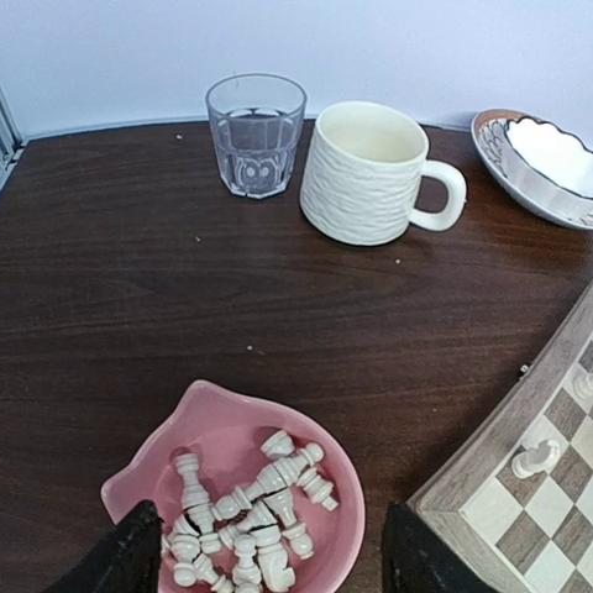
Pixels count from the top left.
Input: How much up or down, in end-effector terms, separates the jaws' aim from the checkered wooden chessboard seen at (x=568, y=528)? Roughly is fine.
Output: 12 cm down
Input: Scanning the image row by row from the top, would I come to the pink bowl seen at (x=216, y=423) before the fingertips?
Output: yes
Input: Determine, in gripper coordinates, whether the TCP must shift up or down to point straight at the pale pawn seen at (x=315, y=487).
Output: down
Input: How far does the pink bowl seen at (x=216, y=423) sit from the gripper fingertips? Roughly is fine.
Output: 15 cm
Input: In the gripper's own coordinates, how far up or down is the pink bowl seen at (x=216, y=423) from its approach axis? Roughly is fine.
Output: 7 cm down
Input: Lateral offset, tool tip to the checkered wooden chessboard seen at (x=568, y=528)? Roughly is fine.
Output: 19 cm right
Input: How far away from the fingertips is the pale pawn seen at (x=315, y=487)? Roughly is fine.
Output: 13 cm
